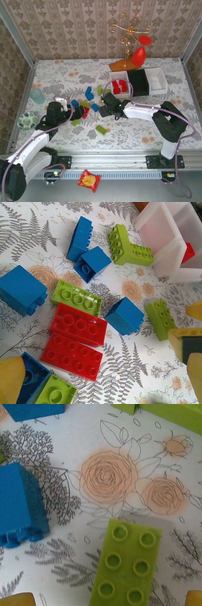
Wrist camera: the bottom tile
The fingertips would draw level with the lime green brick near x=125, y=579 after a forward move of 2 cm.
